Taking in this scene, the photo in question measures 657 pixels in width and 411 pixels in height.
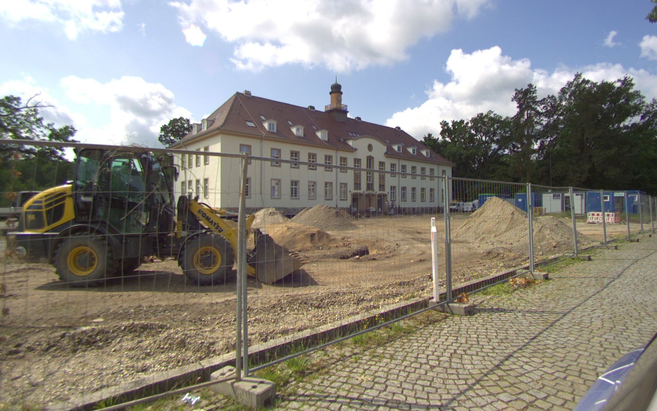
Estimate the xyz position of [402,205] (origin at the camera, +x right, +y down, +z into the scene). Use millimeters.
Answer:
(12788, -24, 61557)

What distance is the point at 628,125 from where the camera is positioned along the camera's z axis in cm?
6241

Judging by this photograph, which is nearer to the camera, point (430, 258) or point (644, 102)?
point (430, 258)

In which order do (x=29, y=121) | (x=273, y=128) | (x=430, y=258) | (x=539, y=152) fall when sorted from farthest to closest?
(x=539, y=152) → (x=29, y=121) → (x=273, y=128) → (x=430, y=258)

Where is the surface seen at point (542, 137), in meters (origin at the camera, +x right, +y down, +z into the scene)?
(41.93, -12.74, 69.75)

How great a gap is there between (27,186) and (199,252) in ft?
15.4

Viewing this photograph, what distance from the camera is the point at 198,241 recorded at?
6.64 metres

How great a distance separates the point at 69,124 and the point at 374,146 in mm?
43413

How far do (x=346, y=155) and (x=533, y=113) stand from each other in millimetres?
39219

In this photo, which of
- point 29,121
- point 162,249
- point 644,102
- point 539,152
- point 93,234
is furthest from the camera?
point 539,152

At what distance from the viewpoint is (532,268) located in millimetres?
7664

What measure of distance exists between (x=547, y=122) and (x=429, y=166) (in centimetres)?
2253

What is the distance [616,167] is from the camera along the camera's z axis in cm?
5496

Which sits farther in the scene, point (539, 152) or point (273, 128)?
point (539, 152)

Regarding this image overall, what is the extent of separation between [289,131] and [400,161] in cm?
2261

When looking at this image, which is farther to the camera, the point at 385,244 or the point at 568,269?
the point at 385,244

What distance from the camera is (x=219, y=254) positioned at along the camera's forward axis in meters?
6.87

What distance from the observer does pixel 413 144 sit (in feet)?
227

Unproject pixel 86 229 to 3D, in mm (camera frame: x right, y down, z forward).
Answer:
(-4344, 411, 6340)

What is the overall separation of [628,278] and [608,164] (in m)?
62.6

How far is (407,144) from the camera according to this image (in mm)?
67233

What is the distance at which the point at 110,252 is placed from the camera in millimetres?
6339

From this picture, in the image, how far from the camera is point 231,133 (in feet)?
133
